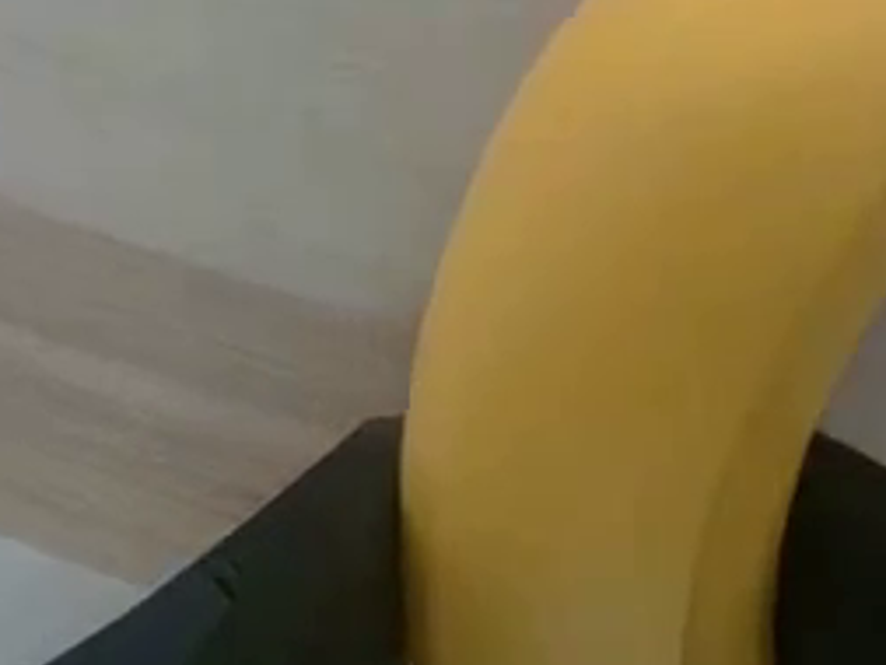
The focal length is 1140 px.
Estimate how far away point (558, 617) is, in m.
0.085
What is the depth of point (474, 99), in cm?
10.9
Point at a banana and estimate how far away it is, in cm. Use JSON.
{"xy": [726, 145], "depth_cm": 7.7}
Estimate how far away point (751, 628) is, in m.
0.090
